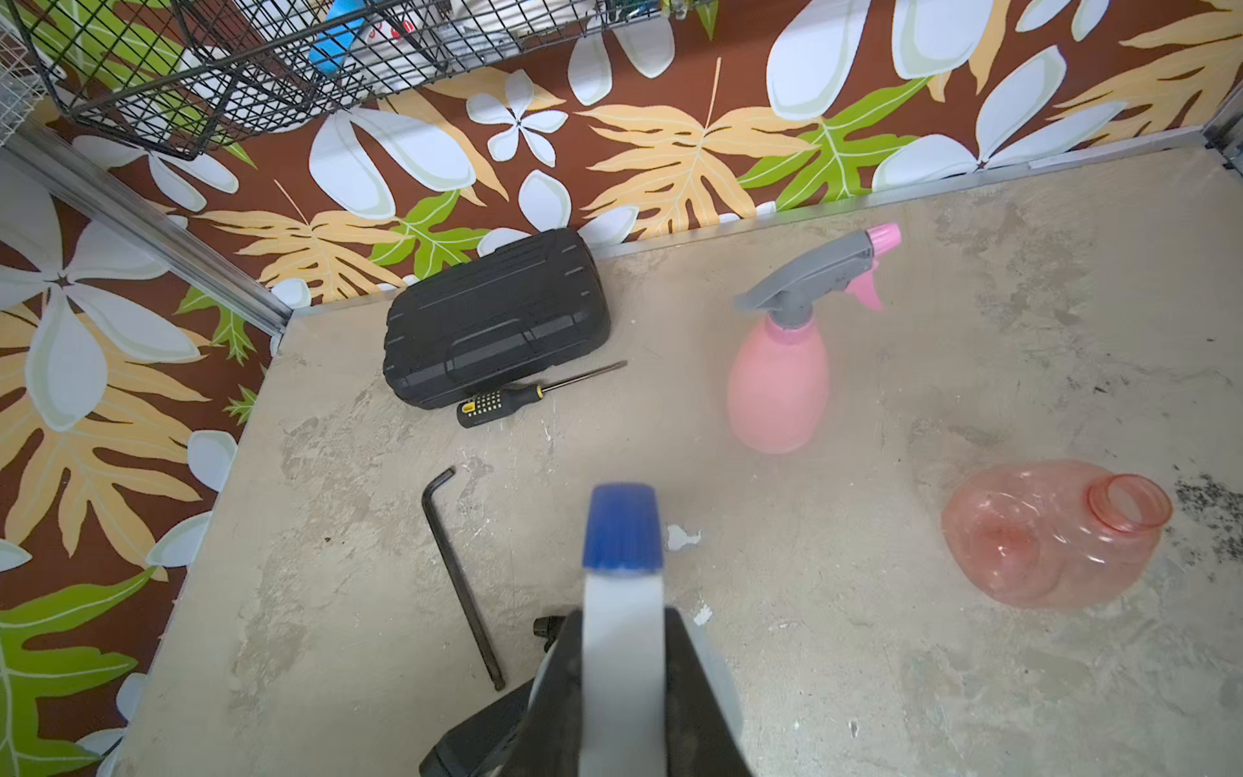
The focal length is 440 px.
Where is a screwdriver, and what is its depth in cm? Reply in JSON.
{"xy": [531, 394], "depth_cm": 47.4}
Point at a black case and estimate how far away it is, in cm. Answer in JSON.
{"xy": [498, 316], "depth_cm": 45.7}
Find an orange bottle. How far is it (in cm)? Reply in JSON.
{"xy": [1049, 539], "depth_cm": 25.7}
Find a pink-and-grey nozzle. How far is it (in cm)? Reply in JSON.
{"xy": [812, 275], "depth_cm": 25.1}
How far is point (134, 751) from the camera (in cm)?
42.3
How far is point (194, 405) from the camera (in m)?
0.57
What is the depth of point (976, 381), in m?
0.39
